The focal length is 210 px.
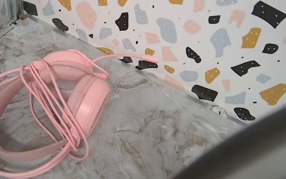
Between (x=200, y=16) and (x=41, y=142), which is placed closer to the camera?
(x=41, y=142)

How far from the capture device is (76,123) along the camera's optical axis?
0.926 ft

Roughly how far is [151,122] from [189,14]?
0.214 m

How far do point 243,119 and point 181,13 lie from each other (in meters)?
0.289

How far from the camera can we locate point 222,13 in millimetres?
432

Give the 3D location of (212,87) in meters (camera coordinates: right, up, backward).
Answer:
(0.153, 0.002, -0.534)

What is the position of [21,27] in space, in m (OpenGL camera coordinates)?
(-0.299, 0.144, -0.455)

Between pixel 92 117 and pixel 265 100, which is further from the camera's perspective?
pixel 265 100

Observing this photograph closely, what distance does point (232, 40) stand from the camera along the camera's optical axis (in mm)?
458

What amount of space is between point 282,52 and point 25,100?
483 mm

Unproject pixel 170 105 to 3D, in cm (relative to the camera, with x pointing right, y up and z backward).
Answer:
(5.4, -3.5, -48.0)

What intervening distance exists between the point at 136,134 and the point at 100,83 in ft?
0.447

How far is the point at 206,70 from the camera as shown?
51.1 centimetres

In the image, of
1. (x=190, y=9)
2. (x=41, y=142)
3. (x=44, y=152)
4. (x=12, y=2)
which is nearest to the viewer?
(x=44, y=152)

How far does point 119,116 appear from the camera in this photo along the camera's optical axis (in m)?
0.409

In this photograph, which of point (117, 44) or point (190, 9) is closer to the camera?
point (190, 9)

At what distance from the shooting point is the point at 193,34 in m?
0.466

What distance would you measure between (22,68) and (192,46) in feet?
1.146

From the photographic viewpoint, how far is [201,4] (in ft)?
1.404

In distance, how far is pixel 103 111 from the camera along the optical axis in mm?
401

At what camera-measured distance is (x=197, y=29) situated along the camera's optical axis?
1.504 ft

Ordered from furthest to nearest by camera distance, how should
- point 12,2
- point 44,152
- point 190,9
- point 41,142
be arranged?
point 12,2 → point 190,9 → point 41,142 → point 44,152

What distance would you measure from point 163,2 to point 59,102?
11.11 inches
